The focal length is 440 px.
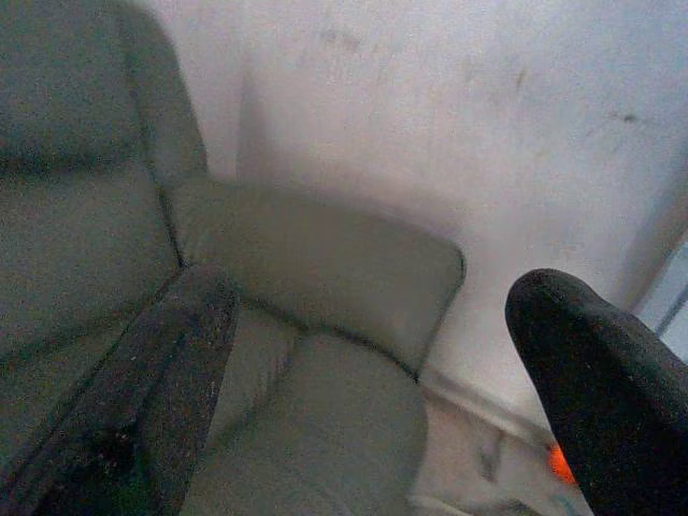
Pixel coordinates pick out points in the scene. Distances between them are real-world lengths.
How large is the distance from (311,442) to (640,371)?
0.54 m

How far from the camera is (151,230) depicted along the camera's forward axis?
827mm

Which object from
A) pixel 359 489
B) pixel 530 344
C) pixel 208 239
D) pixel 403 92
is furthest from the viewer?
pixel 403 92

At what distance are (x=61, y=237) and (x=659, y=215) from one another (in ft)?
3.58

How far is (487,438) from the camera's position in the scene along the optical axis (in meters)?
1.16

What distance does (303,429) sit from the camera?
564 millimetres

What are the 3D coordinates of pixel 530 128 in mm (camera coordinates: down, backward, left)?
(-279, -946, -395)

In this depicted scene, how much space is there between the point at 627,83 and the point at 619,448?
98.2cm

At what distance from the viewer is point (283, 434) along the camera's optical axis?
56.0cm

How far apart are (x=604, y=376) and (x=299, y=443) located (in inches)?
21.07

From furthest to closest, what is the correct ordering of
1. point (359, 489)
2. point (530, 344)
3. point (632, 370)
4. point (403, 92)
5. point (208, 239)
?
point (403, 92)
point (208, 239)
point (359, 489)
point (530, 344)
point (632, 370)

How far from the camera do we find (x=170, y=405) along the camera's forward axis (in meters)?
0.07

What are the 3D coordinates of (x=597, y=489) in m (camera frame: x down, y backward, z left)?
(0.040, -0.074, -0.042)

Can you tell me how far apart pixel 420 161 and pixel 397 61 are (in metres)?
0.25

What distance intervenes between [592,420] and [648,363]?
0.54 inches

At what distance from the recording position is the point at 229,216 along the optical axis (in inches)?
33.80

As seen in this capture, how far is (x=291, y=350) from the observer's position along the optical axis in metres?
0.72

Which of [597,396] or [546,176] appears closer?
[597,396]

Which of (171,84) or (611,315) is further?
(171,84)

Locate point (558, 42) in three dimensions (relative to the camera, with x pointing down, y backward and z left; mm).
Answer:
(-431, -874, -422)

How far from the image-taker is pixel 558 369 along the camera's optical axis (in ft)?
0.27

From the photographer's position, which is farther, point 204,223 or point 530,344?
point 204,223

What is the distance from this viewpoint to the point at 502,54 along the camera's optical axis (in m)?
0.93
